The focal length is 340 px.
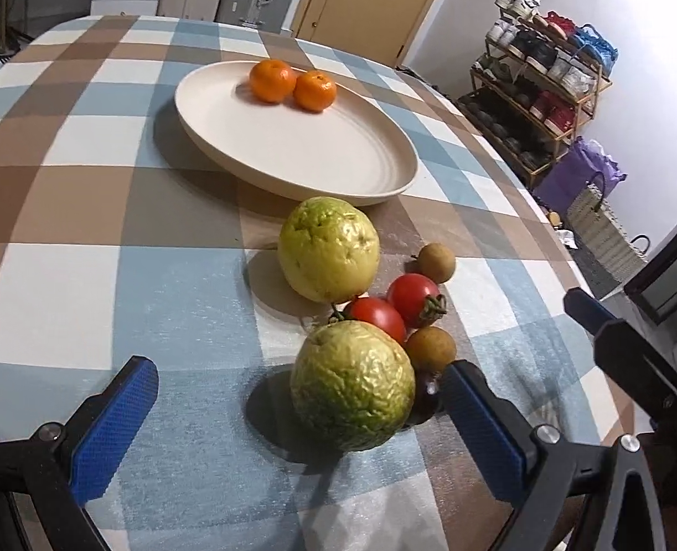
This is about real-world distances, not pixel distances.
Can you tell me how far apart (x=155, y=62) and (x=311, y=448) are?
453mm

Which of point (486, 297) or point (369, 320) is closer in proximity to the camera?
point (369, 320)

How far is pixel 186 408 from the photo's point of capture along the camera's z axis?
0.14 metres

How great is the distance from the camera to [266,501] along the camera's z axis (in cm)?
13.4

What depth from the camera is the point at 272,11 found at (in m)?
1.55

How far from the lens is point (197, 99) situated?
0.903 feet

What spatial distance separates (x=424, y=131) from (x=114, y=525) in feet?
1.89

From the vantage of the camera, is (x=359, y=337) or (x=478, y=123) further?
(x=478, y=123)

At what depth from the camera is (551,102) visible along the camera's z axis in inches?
60.36

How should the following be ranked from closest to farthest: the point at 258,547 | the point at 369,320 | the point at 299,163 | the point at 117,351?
the point at 258,547 → the point at 117,351 → the point at 369,320 → the point at 299,163

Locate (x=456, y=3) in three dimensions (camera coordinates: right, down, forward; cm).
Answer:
(125.4, -258.5, 237.9)

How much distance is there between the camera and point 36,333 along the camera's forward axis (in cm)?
12.3

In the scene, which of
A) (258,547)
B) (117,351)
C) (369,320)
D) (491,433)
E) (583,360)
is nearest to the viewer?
(491,433)

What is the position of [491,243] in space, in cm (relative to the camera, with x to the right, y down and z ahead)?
(17.9, -3.5, 36.7)

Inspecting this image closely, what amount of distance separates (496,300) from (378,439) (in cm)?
22.2

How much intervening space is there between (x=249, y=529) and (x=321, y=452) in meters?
0.06

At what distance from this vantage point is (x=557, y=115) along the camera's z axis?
151.1 cm

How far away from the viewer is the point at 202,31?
45.2cm

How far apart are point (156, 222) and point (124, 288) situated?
0.180ft

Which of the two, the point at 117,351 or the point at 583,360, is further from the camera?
the point at 583,360

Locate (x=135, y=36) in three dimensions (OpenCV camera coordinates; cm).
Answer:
(-30.6, -37.4, 36.3)

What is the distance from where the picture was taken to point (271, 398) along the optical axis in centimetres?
16.7

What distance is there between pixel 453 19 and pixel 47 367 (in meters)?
3.65
